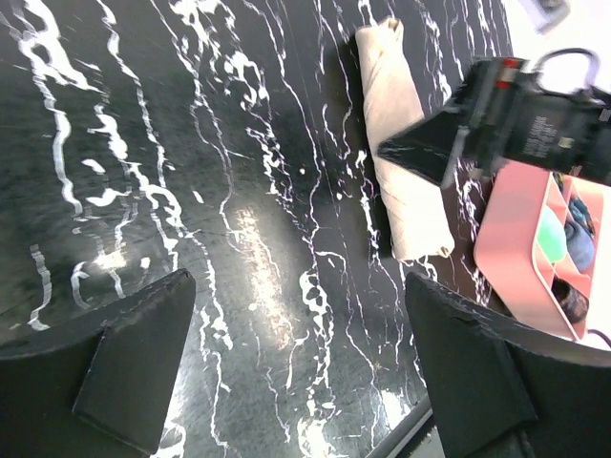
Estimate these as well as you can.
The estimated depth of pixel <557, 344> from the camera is 8 centimeters.
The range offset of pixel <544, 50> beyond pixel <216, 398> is 38 centimeters.
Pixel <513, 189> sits 53 centimeters from the camera.
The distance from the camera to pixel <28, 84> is 21 centimeters.
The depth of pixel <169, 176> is 26 centimeters.
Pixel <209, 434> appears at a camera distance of 27 centimeters.
